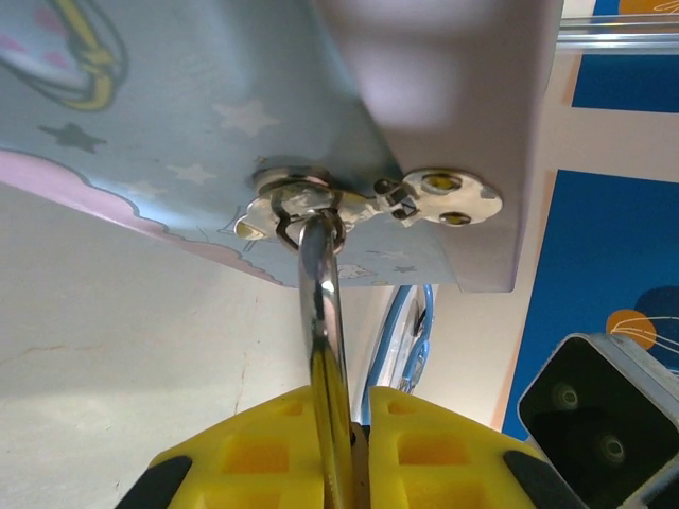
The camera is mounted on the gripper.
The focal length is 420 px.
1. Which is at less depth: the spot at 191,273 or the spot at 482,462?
In the depth comparison of the spot at 191,273 and the spot at 482,462, the closer one is the spot at 482,462.
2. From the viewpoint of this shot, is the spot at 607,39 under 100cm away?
yes
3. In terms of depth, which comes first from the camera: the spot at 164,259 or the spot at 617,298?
Between the spot at 164,259 and the spot at 617,298, the lens is nearest to the spot at 164,259.
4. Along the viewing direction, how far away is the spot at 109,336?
In this image, the depth of the spot at 109,336 is roughly 12.2cm.
